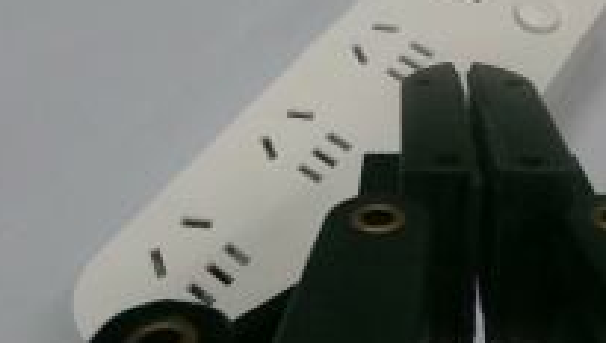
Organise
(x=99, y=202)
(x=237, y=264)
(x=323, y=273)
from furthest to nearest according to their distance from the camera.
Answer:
(x=99, y=202) → (x=237, y=264) → (x=323, y=273)

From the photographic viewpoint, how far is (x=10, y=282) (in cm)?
20.6

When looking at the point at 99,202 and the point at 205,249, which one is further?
the point at 99,202

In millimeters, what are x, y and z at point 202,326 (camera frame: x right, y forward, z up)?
(-10, 69, -16)

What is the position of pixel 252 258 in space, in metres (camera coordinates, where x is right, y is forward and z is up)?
(-0.012, 0.171, -0.022)

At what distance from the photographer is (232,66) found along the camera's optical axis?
24.0 centimetres

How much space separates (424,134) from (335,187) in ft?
0.303

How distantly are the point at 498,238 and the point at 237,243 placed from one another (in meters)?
0.103

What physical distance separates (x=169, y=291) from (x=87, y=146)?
0.081m

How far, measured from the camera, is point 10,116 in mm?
238

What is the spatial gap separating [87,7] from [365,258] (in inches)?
8.82

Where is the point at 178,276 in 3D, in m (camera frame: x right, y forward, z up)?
(-0.030, 0.169, -0.026)

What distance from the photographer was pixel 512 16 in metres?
0.204

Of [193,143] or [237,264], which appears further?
[193,143]

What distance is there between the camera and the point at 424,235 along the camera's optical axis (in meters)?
0.072

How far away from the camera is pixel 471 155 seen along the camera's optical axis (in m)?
0.082

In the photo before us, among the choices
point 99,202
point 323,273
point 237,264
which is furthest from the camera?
point 99,202

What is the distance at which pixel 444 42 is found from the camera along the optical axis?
20.1cm

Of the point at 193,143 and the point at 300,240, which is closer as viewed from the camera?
the point at 300,240

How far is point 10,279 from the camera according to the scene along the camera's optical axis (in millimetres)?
207

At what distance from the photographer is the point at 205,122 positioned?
0.228 meters

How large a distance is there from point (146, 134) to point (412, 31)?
9.6cm

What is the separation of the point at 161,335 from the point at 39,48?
0.690 ft
